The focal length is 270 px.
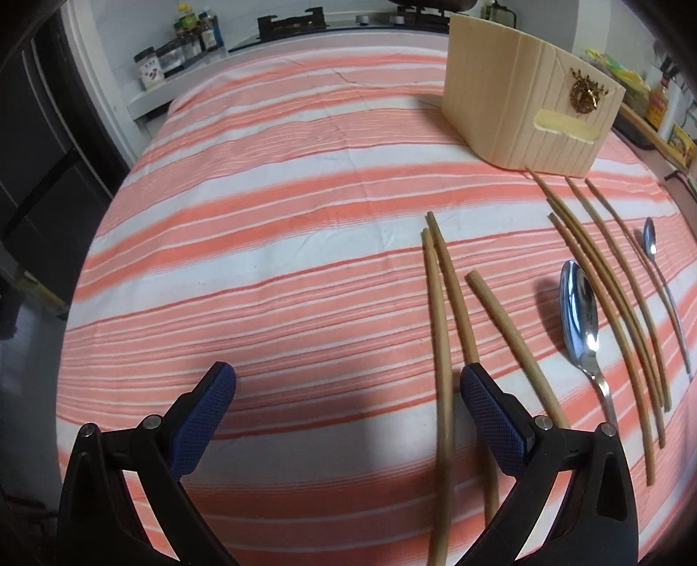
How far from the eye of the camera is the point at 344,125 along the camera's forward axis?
0.735 feet

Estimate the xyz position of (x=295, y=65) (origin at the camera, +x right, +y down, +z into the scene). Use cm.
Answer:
(-9.2, -40.1, 35.5)

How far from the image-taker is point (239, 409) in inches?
4.42

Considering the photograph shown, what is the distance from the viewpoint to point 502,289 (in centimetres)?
13.3

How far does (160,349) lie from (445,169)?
0.765 ft

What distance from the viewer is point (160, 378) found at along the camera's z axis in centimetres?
12.0

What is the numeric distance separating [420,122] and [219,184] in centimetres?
19.7

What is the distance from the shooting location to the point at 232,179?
0.633 ft

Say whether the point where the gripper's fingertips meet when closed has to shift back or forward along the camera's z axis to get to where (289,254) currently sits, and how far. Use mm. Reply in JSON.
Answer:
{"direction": "forward", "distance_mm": 23}

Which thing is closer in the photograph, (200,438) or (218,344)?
(200,438)

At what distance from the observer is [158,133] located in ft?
0.996

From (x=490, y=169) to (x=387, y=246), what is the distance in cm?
12.6

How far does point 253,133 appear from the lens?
23.5 cm

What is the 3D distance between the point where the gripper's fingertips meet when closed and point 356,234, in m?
0.071

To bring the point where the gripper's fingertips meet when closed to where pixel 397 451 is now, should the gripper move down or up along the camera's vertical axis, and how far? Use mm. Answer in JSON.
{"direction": "down", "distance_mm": 36}

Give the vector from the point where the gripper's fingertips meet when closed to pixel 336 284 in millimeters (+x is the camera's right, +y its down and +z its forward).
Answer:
(-5, -37, 11)

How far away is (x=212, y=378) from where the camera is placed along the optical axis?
0.307ft

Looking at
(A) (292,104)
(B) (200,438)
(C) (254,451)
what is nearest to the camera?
(B) (200,438)

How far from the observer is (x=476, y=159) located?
19.2 cm

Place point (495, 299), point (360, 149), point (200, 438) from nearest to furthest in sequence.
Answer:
point (200, 438) < point (495, 299) < point (360, 149)

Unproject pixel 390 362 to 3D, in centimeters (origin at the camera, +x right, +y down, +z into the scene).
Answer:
(2.0, 3.4, 12.0)

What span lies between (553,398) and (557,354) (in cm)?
2.6

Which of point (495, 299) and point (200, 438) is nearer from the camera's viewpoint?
point (200, 438)

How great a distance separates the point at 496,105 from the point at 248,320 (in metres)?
0.230

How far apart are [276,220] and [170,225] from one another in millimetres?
92

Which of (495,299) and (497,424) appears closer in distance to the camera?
(497,424)

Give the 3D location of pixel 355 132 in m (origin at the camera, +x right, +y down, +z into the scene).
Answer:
(0.009, -0.141, 0.215)
